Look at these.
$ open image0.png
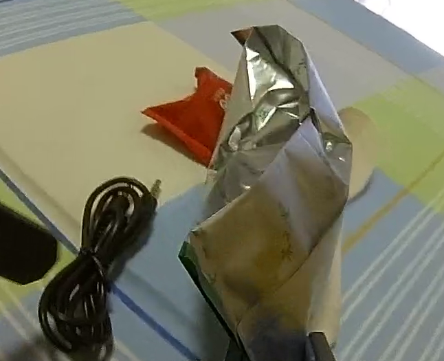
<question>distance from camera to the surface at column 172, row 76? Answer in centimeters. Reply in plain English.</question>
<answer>The distance from the camera to the surface at column 172, row 76 is 31.3 cm.</answer>
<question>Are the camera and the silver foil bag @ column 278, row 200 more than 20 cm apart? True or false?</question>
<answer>false</answer>
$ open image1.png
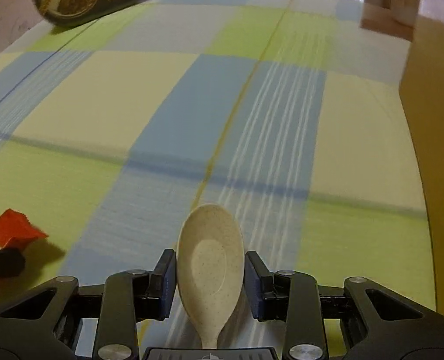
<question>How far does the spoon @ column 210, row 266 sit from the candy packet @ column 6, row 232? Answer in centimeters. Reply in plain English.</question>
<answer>The vector from the candy packet @ column 6, row 232 to the spoon @ column 210, row 266 has a length of 13.6 cm.</answer>
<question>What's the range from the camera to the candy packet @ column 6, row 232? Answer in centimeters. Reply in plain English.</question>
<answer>The distance between the lens and the candy packet @ column 6, row 232 is 17.4 cm.</answer>
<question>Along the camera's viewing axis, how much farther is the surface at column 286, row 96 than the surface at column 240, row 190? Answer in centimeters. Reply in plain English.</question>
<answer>The surface at column 286, row 96 is farther from the camera than the surface at column 240, row 190 by 6.8 cm.</answer>
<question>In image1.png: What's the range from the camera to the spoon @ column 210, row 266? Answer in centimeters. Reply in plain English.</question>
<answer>The camera sees the spoon @ column 210, row 266 at a depth of 14.0 cm.</answer>
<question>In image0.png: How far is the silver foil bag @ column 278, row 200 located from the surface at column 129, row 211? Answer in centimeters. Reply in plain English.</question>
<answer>The segment joining the silver foil bag @ column 278, row 200 and the surface at column 129, row 211 has a length of 10.4 cm.</answer>
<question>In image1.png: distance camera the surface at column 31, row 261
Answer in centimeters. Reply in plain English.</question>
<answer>The camera sees the surface at column 31, row 261 at a depth of 19.7 cm.</answer>
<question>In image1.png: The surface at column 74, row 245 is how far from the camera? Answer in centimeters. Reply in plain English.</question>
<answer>Judging by eye, the surface at column 74, row 245 is 20.5 cm from the camera.</answer>
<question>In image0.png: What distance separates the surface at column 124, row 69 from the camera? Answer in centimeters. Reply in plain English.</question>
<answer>The distance between the lens and the surface at column 124, row 69 is 30.6 cm.</answer>
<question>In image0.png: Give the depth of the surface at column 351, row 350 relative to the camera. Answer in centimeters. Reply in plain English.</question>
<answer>The camera sees the surface at column 351, row 350 at a depth of 19.4 cm.</answer>
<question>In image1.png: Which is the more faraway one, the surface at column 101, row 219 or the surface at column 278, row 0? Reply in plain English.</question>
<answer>Measured from the camera, the farther of the surface at column 101, row 219 and the surface at column 278, row 0 is the surface at column 278, row 0.</answer>
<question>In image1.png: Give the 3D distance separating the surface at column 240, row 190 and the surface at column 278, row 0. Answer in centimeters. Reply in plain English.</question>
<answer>The surface at column 240, row 190 and the surface at column 278, row 0 sit about 40.4 cm from each other.</answer>
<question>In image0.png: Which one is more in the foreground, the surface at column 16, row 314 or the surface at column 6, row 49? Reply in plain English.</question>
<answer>Comparing the surface at column 16, row 314 and the surface at column 6, row 49, the smaller distance from the camera belongs to the surface at column 16, row 314.</answer>
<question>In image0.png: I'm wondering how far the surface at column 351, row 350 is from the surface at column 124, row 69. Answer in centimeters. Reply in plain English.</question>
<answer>The 3D distance between the surface at column 124, row 69 and the surface at column 351, row 350 comes to 20.8 cm.</answer>
